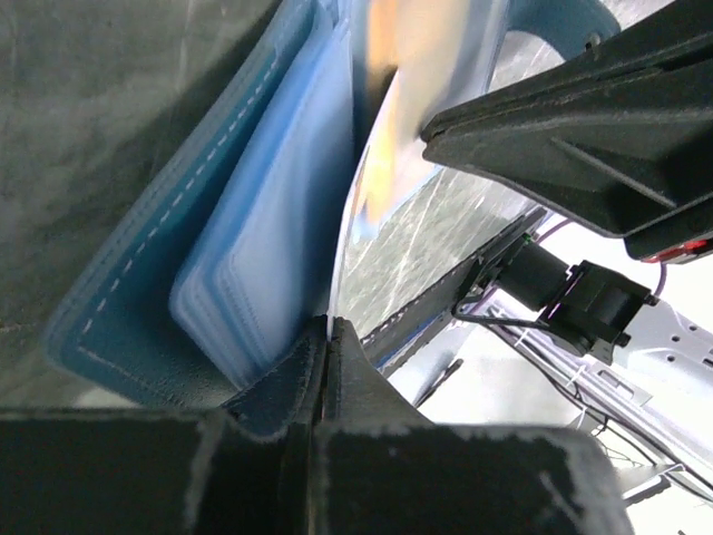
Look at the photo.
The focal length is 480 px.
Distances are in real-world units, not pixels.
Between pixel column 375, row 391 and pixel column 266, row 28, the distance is 7.1 cm.
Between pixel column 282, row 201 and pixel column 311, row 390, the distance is 3.8 cm.
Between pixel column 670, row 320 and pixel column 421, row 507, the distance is 48.9 cm.
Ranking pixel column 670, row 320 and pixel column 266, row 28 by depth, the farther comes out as pixel column 670, row 320.
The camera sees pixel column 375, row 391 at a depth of 8.7 cm.
